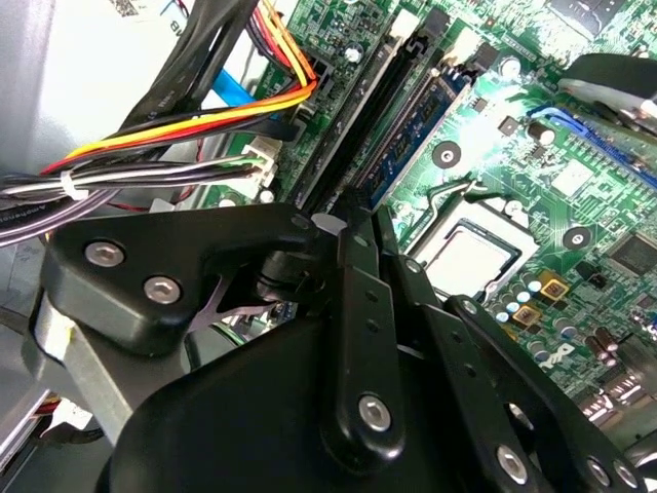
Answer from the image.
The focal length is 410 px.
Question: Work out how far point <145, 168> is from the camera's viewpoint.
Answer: 125 mm.

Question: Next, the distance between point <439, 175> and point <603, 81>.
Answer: 72 mm.

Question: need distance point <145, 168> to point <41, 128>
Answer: 107 mm.

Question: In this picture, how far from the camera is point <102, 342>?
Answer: 72 mm.

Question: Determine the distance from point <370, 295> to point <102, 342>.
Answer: 57 mm.

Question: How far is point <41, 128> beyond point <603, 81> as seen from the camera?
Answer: 82 mm.

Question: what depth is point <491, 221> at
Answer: 178 mm.

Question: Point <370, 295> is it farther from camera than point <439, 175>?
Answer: No.

